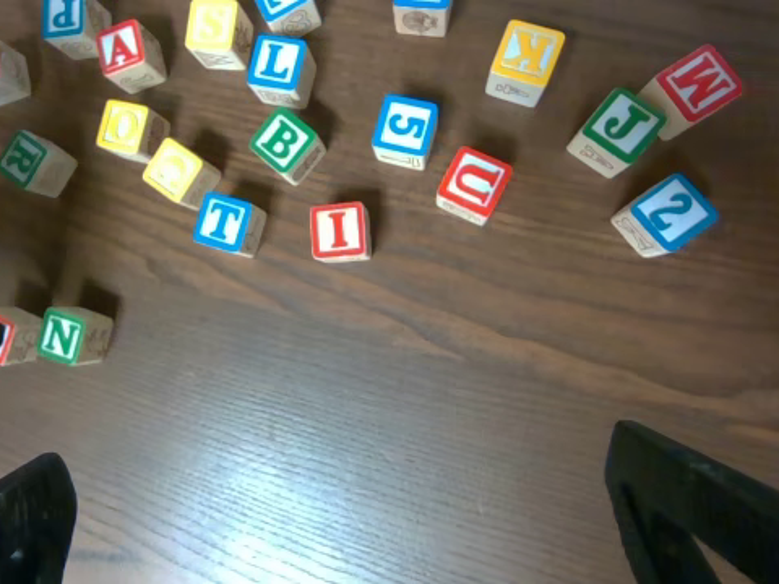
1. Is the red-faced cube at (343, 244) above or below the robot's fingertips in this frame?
above
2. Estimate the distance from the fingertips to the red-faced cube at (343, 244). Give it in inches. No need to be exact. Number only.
8
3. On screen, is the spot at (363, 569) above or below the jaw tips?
below
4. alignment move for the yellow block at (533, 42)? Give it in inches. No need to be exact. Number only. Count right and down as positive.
(+4, -3)
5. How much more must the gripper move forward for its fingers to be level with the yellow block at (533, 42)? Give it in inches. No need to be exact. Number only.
9
